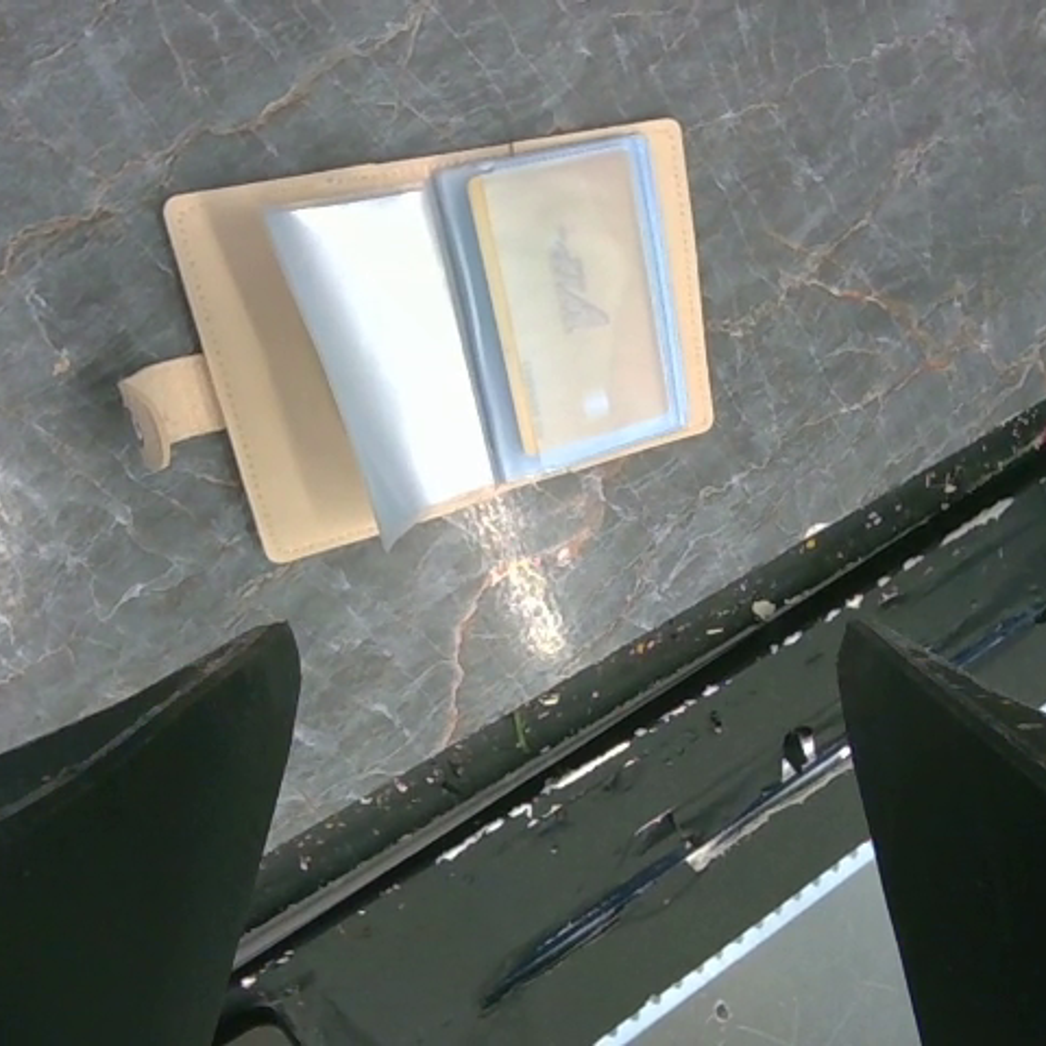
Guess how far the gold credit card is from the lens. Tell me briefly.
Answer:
Maybe 28.5 cm.
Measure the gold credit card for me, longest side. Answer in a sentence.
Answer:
It comes to about 8.5 cm.
